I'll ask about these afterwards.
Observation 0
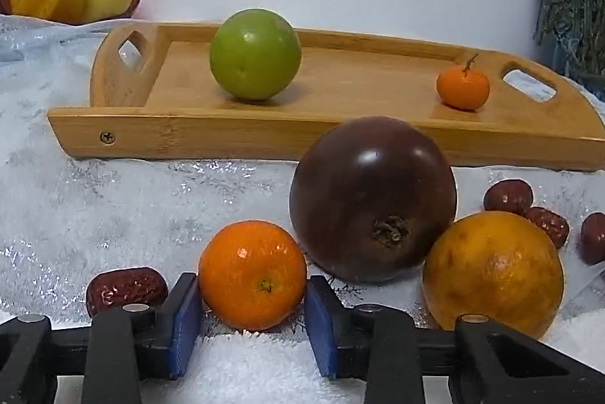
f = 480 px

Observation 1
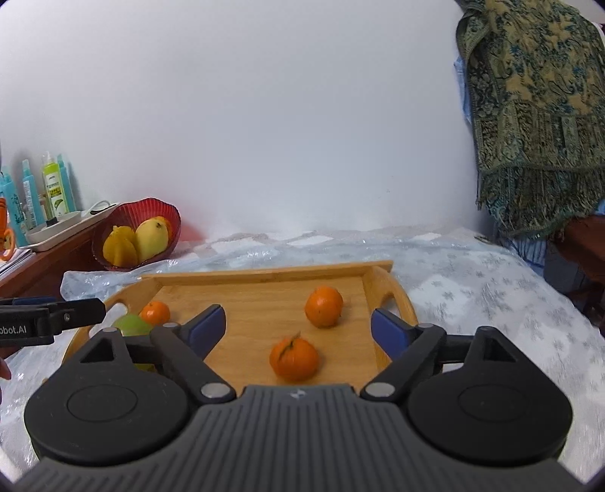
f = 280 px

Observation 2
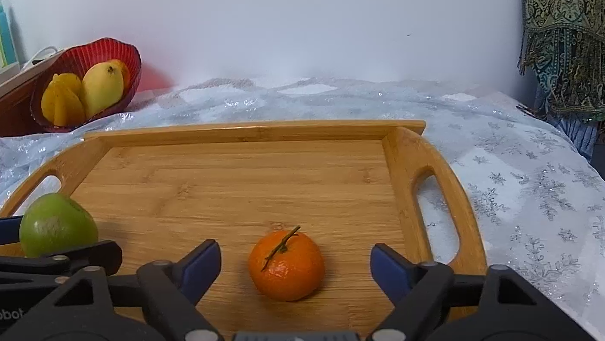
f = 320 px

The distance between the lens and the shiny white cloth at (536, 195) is 22.8 cm.
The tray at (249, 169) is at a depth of 27.2 cm.
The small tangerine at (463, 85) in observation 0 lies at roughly 32.2 cm from the camera.
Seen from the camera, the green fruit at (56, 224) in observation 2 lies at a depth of 15.5 cm.
